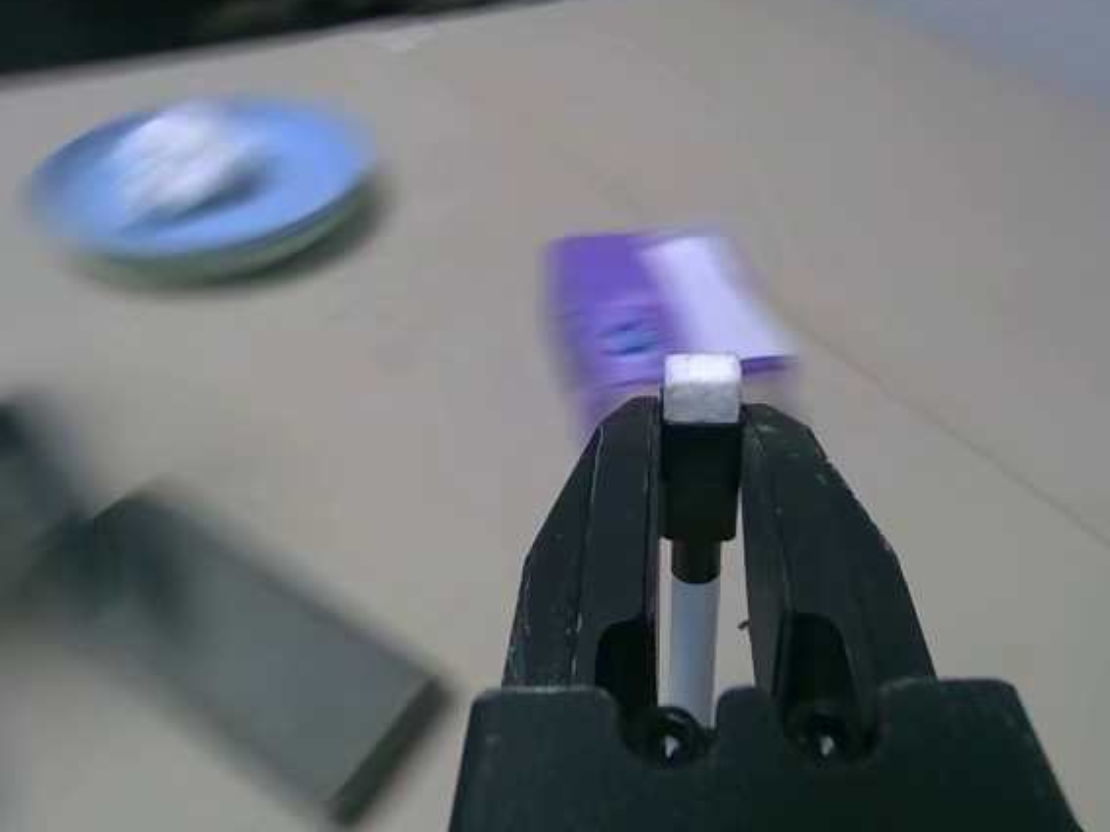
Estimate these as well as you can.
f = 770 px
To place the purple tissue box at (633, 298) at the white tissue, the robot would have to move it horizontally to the left in the image.
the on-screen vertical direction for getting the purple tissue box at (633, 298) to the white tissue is up
